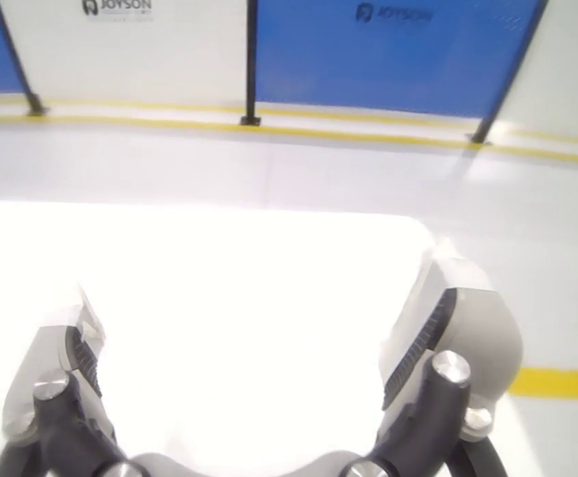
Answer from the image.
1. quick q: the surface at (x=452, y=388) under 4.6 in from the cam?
Yes
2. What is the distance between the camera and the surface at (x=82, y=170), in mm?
The camera is 1594 mm from the surface at (x=82, y=170).
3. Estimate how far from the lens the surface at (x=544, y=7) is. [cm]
Estimated at 169.5 cm.
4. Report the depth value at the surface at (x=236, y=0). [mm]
About 1705 mm from the camera.
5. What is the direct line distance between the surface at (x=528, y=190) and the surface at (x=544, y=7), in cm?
I get 89.7 cm.
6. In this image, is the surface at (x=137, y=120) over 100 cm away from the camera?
Yes
